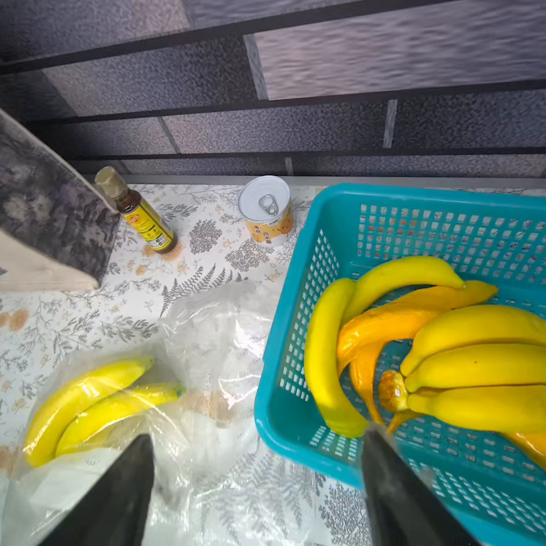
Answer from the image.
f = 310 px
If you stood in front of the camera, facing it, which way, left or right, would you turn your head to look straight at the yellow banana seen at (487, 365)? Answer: Left
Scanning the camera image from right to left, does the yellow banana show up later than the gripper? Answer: No
